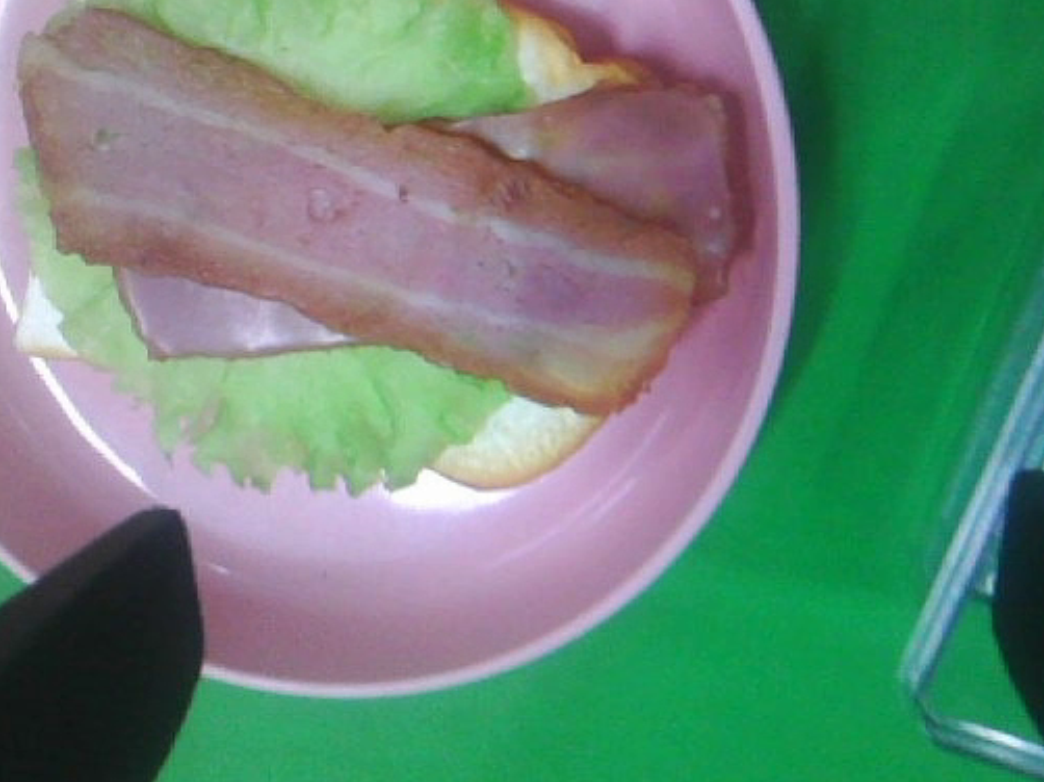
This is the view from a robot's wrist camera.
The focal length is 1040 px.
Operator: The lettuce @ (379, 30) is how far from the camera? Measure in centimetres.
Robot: Estimated at 19.2 cm.
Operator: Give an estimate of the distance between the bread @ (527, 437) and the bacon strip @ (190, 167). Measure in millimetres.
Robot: Around 83 mm.
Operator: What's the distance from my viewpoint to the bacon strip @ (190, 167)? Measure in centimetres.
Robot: Maybe 19.7 cm.
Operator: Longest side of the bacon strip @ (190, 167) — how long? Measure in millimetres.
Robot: It comes to about 130 mm.
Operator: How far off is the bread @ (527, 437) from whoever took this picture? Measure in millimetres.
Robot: It's 210 mm away.
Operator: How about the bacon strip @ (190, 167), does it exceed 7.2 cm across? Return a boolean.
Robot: false
